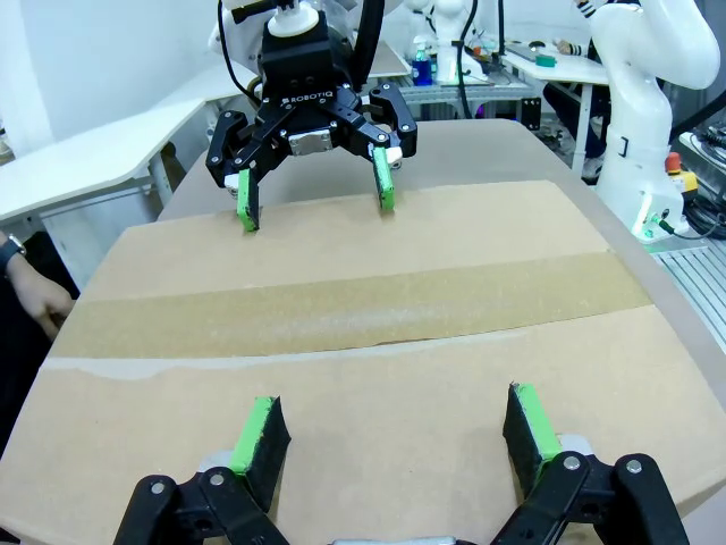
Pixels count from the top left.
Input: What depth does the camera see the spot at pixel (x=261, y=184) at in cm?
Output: Its depth is about 55.2 cm.
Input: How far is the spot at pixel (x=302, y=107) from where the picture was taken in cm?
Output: Looks like 29.0 cm.
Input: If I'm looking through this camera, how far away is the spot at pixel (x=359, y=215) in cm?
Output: That's 27.6 cm.
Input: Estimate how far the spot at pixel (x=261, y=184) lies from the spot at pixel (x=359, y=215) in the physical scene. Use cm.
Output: Just about 32.1 cm.
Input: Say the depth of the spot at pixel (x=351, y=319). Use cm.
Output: Around 19.7 cm.
